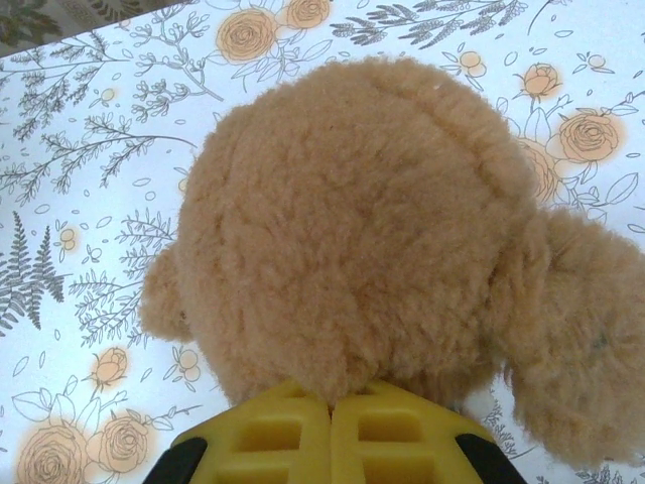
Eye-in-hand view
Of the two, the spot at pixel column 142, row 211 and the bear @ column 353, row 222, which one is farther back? the spot at pixel column 142, row 211
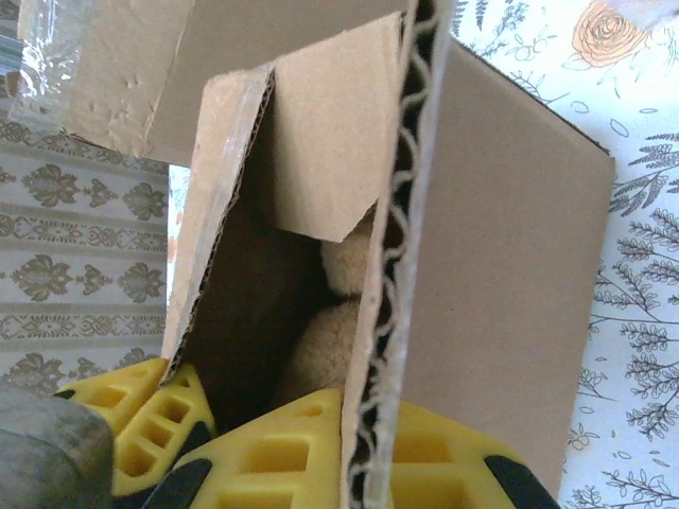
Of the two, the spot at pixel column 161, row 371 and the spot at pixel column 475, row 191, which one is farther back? the spot at pixel column 161, row 371
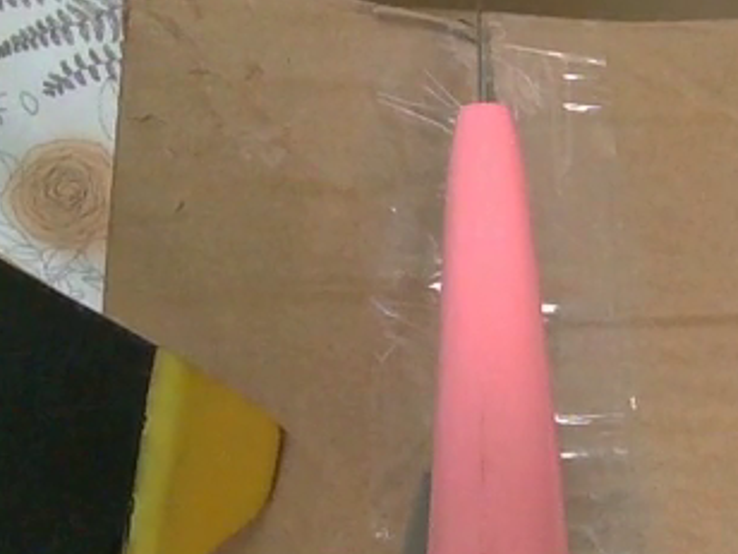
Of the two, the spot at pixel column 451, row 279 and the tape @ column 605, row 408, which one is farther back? the tape @ column 605, row 408
